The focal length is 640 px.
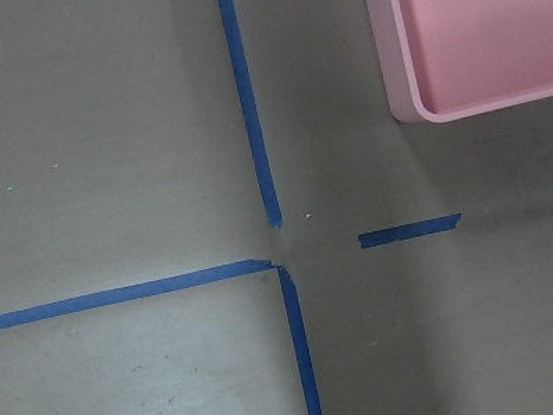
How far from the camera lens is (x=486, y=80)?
45.3cm

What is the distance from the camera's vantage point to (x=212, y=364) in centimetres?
46.2

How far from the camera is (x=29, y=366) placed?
18.11 inches

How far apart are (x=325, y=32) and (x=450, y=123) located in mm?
107

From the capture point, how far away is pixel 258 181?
457 mm

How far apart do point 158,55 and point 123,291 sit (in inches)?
6.61

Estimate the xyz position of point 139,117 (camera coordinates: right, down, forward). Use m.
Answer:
(-0.095, -0.062, 0.454)

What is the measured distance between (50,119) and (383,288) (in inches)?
10.36

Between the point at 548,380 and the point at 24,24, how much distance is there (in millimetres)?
450

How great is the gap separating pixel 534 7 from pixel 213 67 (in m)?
0.222

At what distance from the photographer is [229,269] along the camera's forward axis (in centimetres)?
45.9

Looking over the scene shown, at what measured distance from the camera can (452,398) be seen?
465 millimetres

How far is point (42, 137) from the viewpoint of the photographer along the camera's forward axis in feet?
1.488

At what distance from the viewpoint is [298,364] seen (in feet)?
1.518

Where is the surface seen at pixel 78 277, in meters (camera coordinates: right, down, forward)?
(-0.141, 0.050, 0.458)

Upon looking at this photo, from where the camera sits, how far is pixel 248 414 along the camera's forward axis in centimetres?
46.4

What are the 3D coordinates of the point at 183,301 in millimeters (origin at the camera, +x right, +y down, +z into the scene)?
(-67, 68, 460)

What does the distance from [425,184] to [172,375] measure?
22.8 cm
